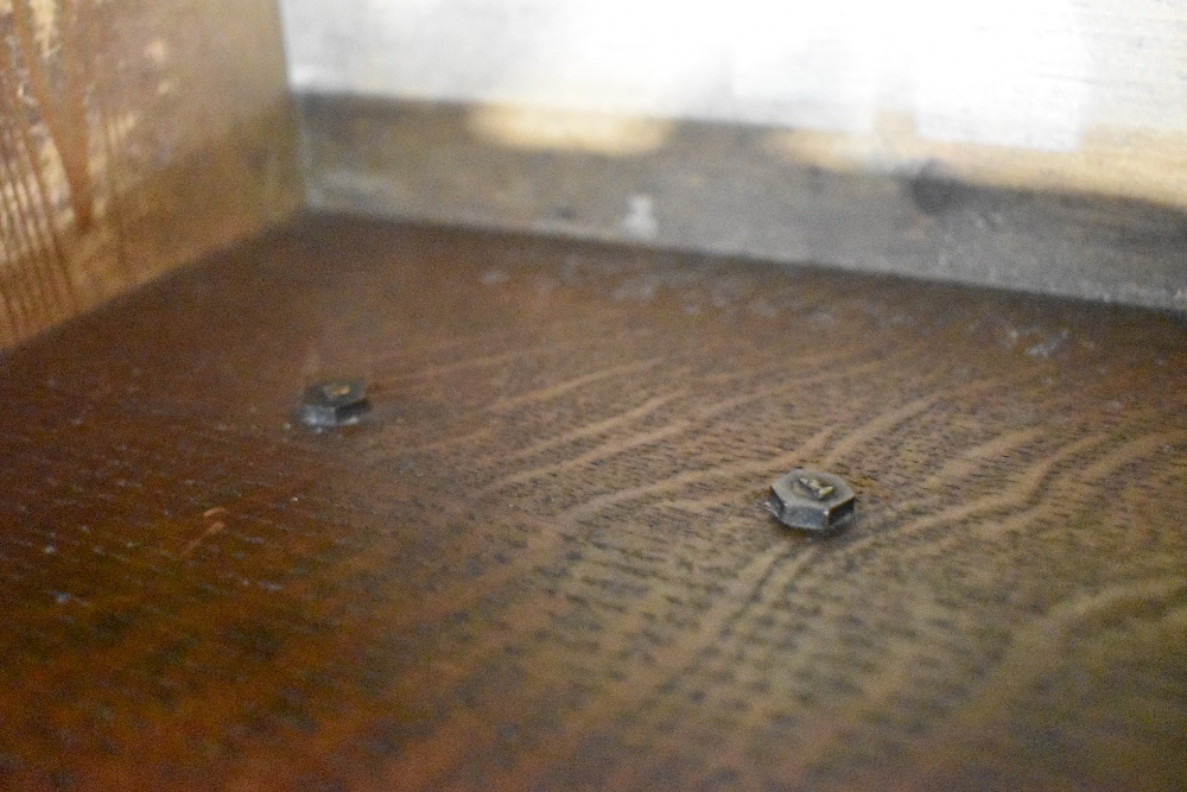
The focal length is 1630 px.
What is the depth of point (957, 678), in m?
0.20
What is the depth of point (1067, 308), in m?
0.30
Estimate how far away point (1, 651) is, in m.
0.21
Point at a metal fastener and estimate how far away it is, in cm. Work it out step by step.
Pixel: (811, 501)
Endpoints: (769, 496), (852, 506)
Span in pixels = sqrt((852 - 769)^2 + (506 - 496)^2) = 84 px
Actual span ≈ 1.2 cm
Depth = focal length * actual span / span in pixels = 1630 * 1.2 / 84 = 23.3 cm
